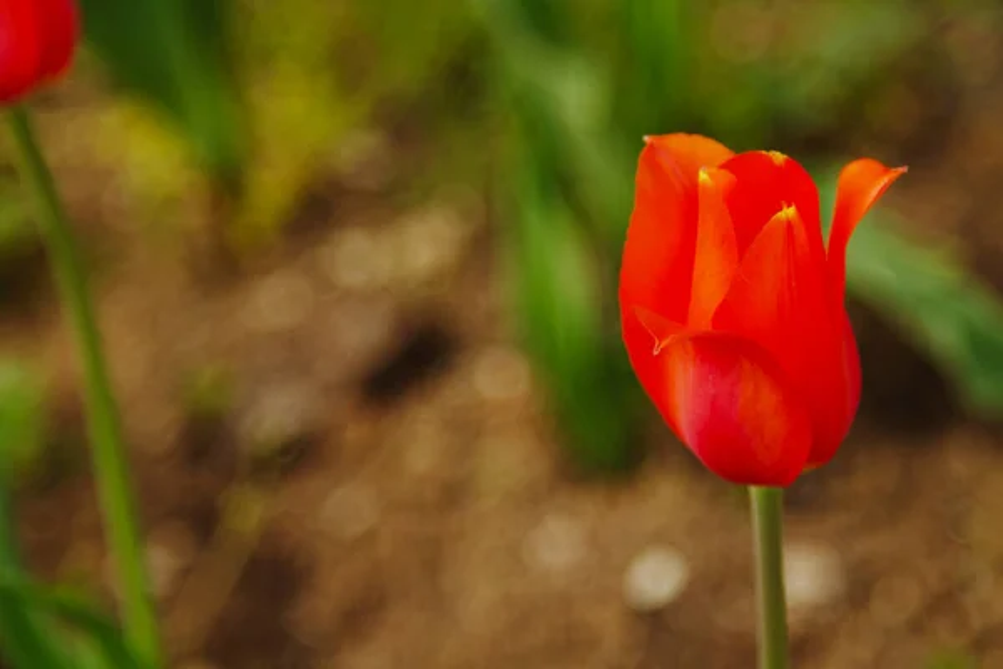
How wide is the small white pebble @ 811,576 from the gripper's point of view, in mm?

~16 mm.

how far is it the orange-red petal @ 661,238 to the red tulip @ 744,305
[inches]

~0.7 in.

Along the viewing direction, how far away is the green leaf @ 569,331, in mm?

~511 mm.

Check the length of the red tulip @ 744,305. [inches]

~2.2 in.

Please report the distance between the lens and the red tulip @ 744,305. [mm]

~296 mm.

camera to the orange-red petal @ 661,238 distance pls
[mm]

~305 mm.

